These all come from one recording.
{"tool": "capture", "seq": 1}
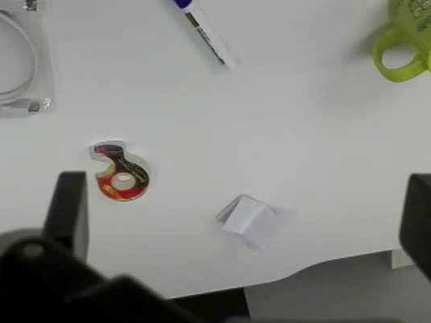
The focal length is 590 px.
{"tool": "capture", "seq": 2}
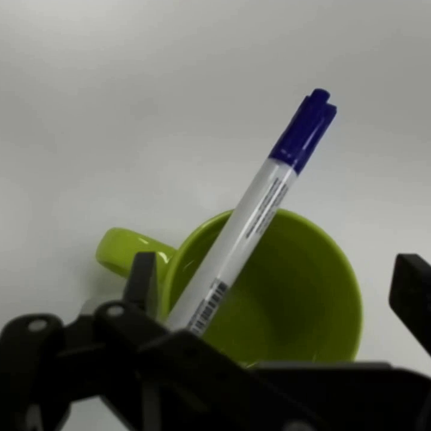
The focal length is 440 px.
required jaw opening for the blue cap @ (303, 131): 1.4 cm.
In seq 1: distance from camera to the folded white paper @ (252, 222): 79.4 cm.
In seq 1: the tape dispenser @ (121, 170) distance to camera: 71.5 cm.
